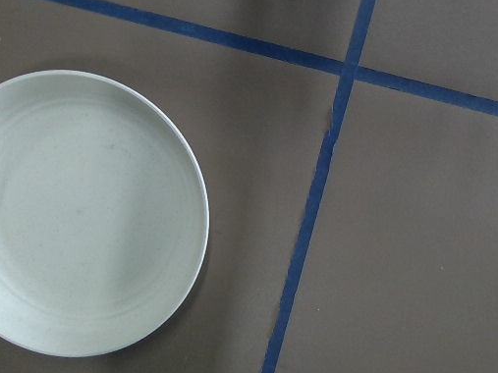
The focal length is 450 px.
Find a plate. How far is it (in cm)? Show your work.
Location: (95, 201)
Endpoints: (94, 75), (94, 354)
Span in the image = 354 − 75 = 279 px
True span ≈ 20.1 cm
Depth = focal length × true span / span in the image = 450 × 20.1 / 279 = 32.4 cm
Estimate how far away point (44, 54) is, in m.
0.338
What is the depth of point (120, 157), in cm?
33.5
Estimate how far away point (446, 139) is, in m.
0.328
